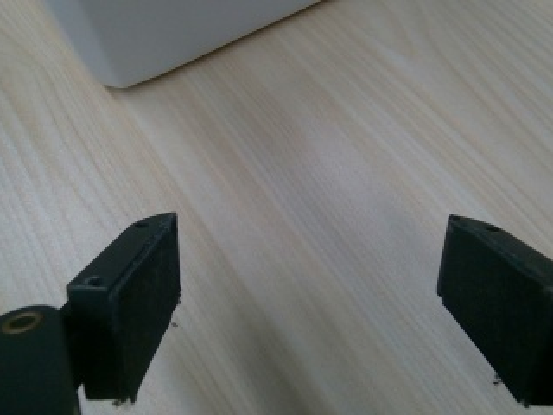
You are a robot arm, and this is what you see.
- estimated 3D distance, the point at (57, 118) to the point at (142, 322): 0.123 metres
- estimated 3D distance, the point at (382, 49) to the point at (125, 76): 0.125 metres
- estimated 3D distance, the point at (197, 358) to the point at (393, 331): 0.073 metres
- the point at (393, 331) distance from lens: 0.143 metres
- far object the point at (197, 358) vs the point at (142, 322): the point at (197, 358)
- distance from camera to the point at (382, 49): 0.191 metres
